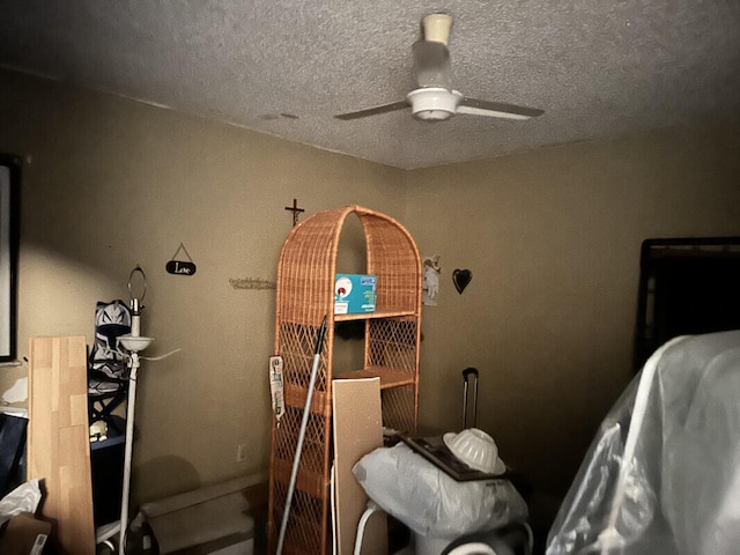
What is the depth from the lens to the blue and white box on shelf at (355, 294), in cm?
240.2
